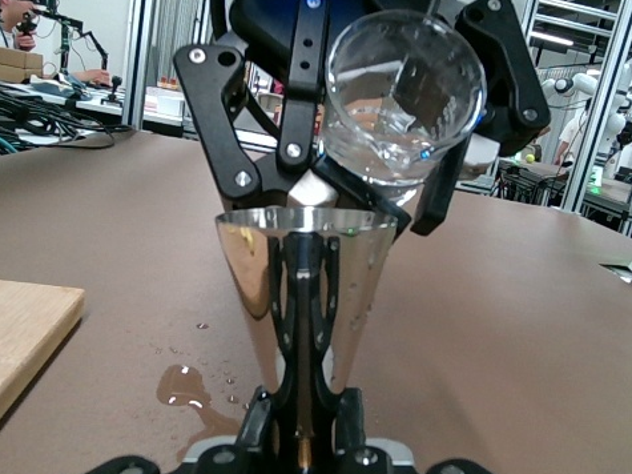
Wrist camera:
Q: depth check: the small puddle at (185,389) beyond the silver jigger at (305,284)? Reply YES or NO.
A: YES
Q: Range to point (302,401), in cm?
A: roughly 12.9cm
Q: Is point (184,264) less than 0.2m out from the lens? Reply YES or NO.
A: NO
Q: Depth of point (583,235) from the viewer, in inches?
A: roughly 42.0in
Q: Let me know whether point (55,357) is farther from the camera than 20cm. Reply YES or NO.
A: YES
